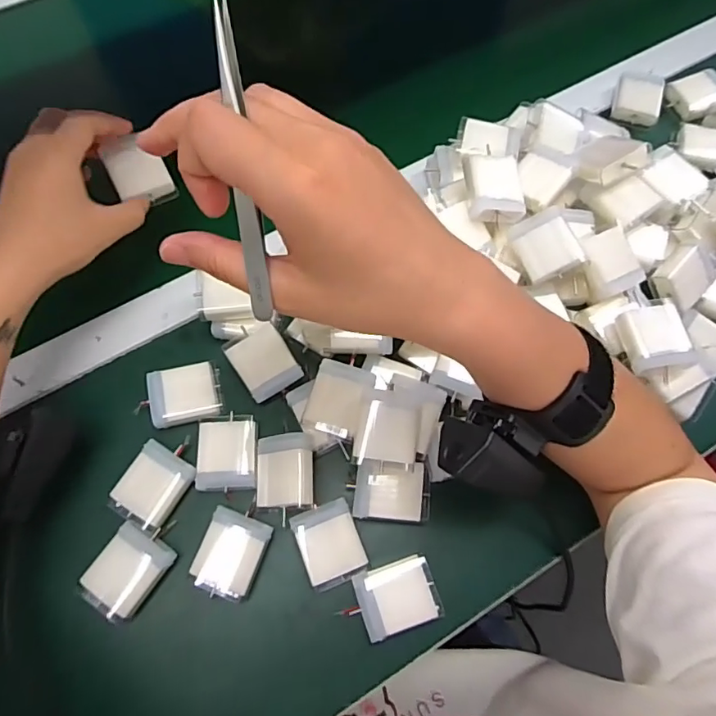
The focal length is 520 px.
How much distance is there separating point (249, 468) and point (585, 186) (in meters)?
0.339

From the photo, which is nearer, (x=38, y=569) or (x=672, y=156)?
(x=38, y=569)

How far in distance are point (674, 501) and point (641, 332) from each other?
0.451 feet

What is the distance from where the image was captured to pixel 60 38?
3.891ft

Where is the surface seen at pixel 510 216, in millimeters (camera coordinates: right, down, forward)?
(115, -106, 393)

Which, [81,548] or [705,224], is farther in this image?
[705,224]

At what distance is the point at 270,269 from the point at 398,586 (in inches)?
9.21

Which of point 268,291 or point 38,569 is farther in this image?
point 38,569

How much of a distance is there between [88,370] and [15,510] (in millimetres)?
118

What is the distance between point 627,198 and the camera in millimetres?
401

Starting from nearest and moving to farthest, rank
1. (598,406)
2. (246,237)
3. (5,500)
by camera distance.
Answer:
1. (246,237)
2. (598,406)
3. (5,500)

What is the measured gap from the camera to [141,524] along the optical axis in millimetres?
357

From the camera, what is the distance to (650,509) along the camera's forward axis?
289mm

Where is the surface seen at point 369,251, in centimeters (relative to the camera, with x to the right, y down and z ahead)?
(0.4, -4.0, 19.6)

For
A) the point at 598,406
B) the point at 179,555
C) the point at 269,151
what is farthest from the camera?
the point at 179,555

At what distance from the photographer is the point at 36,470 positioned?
333 millimetres

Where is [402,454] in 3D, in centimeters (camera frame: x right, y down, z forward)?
(3.0, 6.4, 34.8)

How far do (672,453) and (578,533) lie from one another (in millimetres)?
95

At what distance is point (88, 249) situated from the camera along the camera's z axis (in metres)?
0.353

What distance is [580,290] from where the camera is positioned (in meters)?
0.408

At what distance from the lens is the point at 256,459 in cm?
37.4

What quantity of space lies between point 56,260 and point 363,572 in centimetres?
28.3

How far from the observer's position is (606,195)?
0.404 metres
